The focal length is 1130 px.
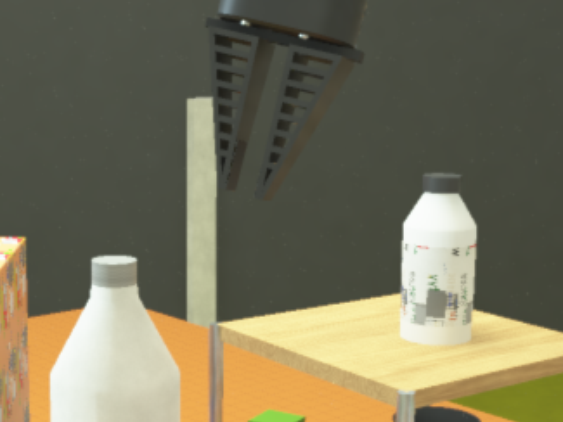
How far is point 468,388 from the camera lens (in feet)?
2.657

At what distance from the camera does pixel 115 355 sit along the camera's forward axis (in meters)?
0.726

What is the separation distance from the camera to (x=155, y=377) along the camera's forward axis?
28.84 inches

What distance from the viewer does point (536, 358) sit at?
2.826 ft
